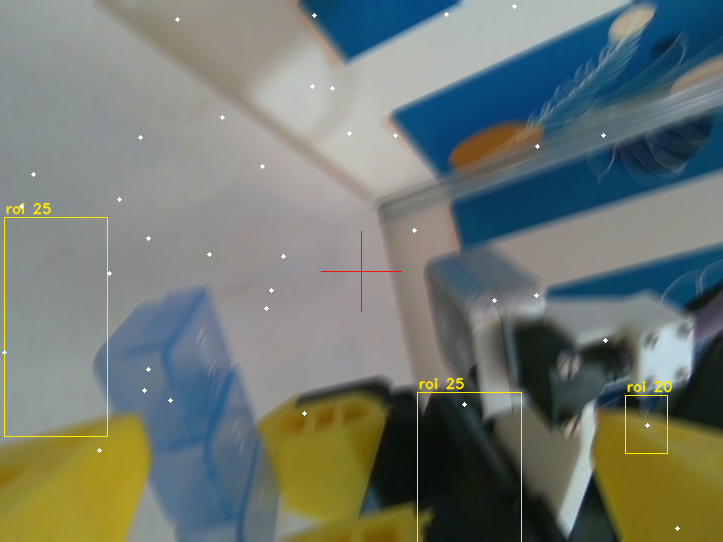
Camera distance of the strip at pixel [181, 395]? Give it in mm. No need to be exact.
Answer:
103 millimetres
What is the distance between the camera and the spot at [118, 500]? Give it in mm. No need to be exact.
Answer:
85 millimetres
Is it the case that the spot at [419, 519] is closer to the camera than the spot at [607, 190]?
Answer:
yes
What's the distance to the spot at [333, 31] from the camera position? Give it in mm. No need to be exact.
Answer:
465 millimetres
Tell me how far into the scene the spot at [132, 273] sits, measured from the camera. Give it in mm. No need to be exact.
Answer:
317 millimetres
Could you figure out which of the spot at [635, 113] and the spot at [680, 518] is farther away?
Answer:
the spot at [635, 113]
